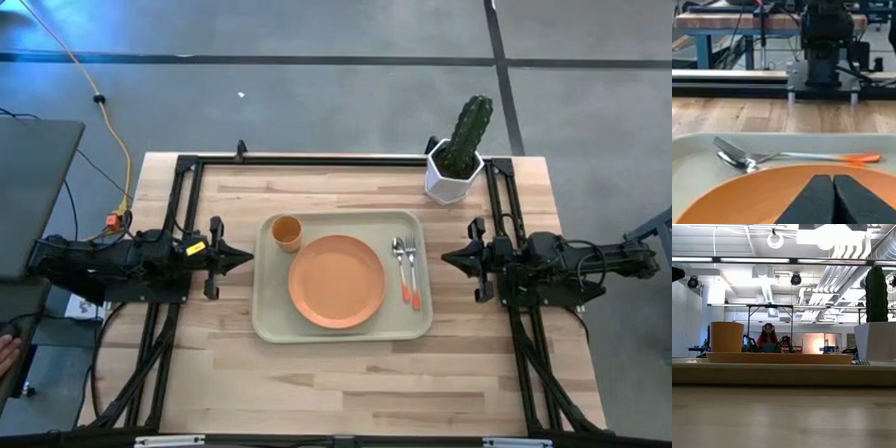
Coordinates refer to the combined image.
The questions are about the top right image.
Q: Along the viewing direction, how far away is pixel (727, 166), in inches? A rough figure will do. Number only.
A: 21
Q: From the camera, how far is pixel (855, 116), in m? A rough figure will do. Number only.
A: 0.68
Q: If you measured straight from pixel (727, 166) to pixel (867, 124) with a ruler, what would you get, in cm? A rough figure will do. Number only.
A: 23
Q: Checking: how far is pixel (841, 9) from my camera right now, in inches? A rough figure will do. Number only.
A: 28
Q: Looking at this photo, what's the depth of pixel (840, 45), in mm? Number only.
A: 736
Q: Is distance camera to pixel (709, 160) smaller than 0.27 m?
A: no
